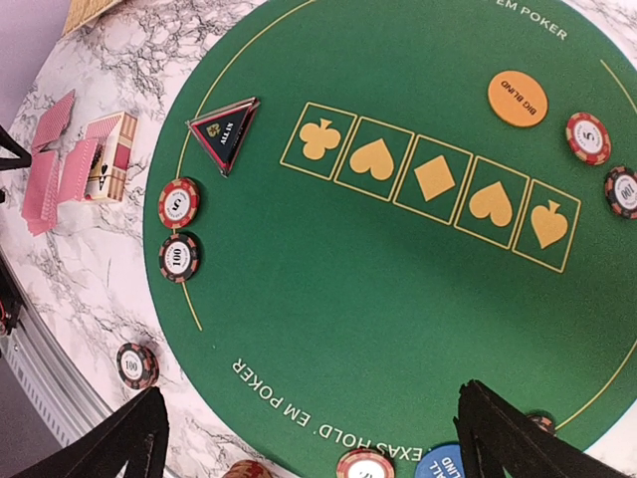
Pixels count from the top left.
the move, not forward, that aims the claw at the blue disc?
Correction is 93 mm to the right and 140 mm down.
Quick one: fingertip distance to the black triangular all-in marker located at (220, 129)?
The gap is 239 mm.
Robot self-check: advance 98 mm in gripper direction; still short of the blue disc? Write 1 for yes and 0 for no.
0
